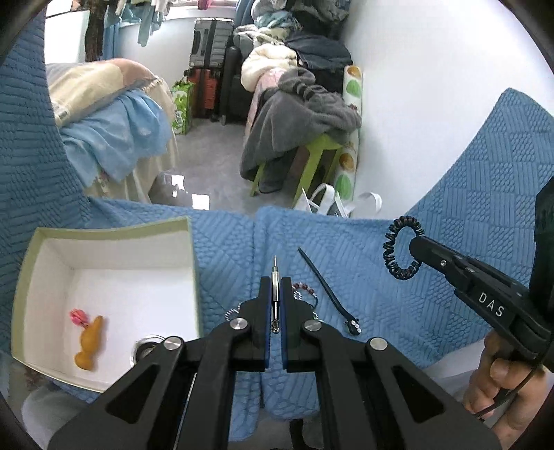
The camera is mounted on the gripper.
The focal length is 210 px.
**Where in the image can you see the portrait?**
I can't answer that: there isn't a portrait in the photo.

**Which of the spot at <427, 111> and the spot at <387, 111> is at the front, depth-wise? Use a full sentence.**
The spot at <427, 111> and the spot at <387, 111> differ in depth, and the closer of them is the spot at <427, 111>.

**Where in the image can you see the green stool?**
<312, 156>

**How far does the spot at <108, 326> lie from the point of view of this shot? A rough figure will do. Use a full sentence.**
From the lens, the spot at <108, 326> is about 0.20 m away.

**Where in the image can you see the blue quilt?**
<398, 312>

**Can you tell how far the bed at <114, 121> is from the camera? A rough figure will do. Use a full sentence.**
The bed at <114, 121> has a depth from the camera of 0.35 m.

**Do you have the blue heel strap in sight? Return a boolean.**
False

